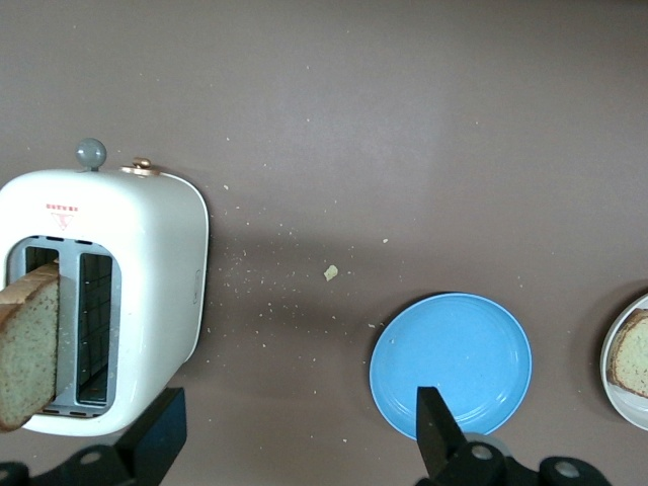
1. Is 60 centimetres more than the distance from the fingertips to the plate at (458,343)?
yes
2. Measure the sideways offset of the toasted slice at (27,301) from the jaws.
20.3 centimetres left
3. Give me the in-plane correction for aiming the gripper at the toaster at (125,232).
14.6 centimetres left; 6.1 centimetres up
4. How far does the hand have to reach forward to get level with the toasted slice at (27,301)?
about 11.4 centimetres
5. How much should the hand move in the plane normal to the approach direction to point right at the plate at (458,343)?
17.3 centimetres right; 8.6 centimetres down
